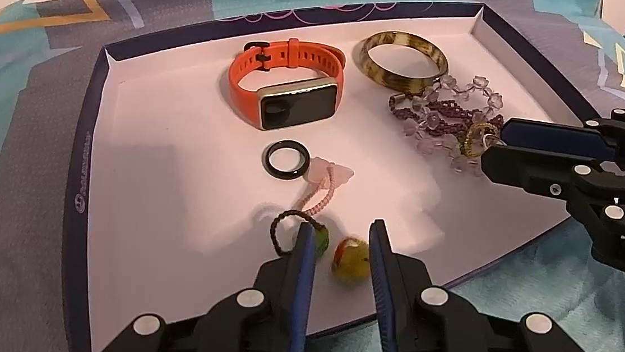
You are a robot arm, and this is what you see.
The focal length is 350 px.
teleop here, will the orange smartwatch at (310,100) fit between the pads at 30 millimetres open? no
Based on this photo, what's the distance between the orange smartwatch at (310,100) and the shallow white tray at (183,206), in millimetres? Roughly is fine. Leave out the unit. 83
Report the depth value at the orange smartwatch at (310,100). Report lengths in millimetres. Roughly is fine. Leave out the unit. 178
